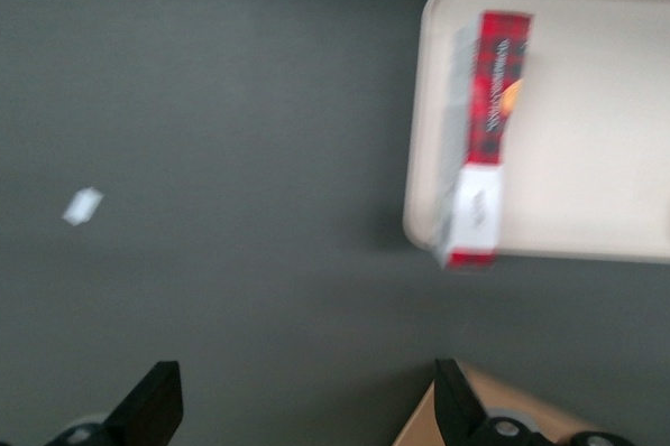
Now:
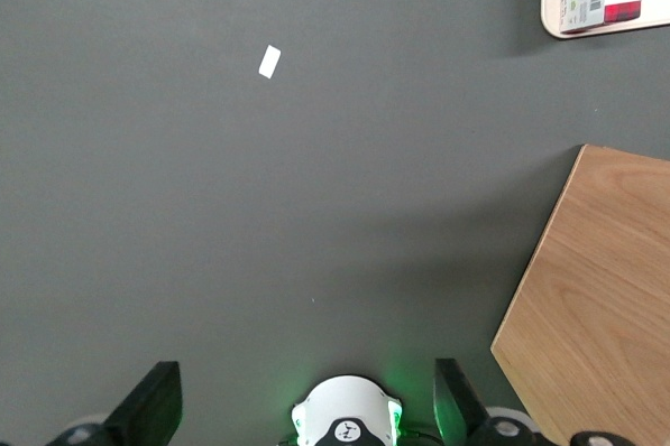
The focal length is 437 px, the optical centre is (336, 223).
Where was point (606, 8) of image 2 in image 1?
[455, 247]
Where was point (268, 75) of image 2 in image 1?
[80, 217]
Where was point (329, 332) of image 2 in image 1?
out of view
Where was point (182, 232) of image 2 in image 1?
out of view
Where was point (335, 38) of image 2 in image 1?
[162, 193]
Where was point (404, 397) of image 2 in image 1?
out of view
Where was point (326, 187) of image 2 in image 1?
[135, 350]
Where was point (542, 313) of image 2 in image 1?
out of view
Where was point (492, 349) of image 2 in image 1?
out of view
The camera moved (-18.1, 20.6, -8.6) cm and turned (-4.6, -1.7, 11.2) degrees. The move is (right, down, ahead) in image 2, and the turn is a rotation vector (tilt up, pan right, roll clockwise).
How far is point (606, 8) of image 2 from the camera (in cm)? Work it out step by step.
Match in image 1: (455, 247)
Lens distortion: small
Without the rotation = (455, 247) rotated by (4.6, 1.7, -11.2) degrees = (468, 187)
Disparity in y = 187 − 8 = 179 px
Pixels from centre = 187 − 223 = -36 px
Depth = (focal length × move down − pixels from centre × move ahead) ÷ disparity = (437 × 20.6 − (-36) × (-8.6)) ÷ 179 = (9002.2 − 309.6) ÷ 179 = 8692.6 ÷ 179 = 48.6 cm
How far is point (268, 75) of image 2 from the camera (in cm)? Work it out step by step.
Match in image 1: (80, 217)
Lens distortion: small
Without the rotation = (80, 217) rotated by (4.6, 1.7, -11.2) degrees = (97, 230)
Disparity in x = 97 − 268 = -171 px
Pixels from centre = 97 − 336 = -239 px
Depth = (focal length × move right − pixels from centre × move ahead) ÷ disparity = (437 × (-18.1) − (-239) × (-8.6)) ÷ (-171) = (-7909.7 − 2055.4) ÷ (-171) = -9965.1 ÷ (-171) = 58.3 cm
